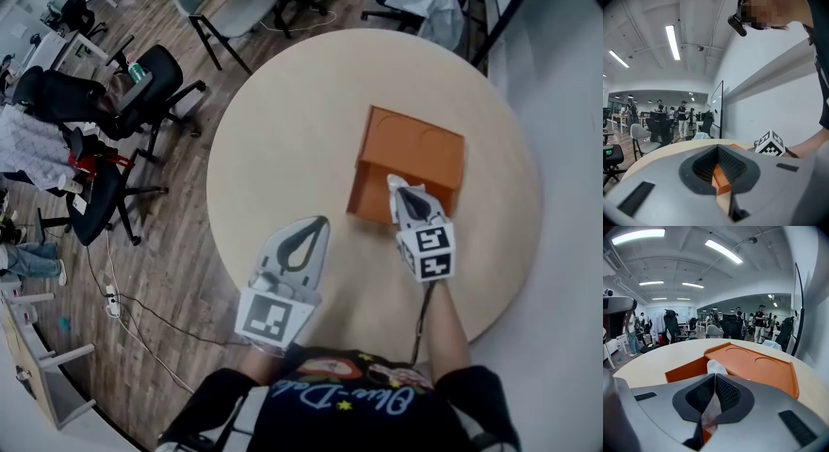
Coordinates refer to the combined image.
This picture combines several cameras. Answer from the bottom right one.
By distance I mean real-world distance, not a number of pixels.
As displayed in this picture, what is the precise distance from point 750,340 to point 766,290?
7.655ft

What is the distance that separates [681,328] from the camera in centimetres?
433.0

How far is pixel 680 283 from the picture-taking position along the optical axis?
358.5 centimetres

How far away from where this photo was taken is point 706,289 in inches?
185.81

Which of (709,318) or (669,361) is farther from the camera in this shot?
(709,318)

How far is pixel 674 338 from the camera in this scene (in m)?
1.217

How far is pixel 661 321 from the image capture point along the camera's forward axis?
45.71 inches

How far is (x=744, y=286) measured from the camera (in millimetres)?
2530

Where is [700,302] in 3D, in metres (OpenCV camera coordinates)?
(-1.436, -3.472, 5.738)

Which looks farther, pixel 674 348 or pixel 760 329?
pixel 760 329

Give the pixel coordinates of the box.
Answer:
(762,369)

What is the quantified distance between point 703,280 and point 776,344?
4966 millimetres

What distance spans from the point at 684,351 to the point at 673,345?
0.138 metres

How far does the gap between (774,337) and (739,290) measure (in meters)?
2.760

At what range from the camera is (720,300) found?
3.996 meters

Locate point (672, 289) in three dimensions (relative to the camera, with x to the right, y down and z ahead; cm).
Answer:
(-376.4, -422.6, 434.2)

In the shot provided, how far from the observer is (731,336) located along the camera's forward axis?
5.003 feet
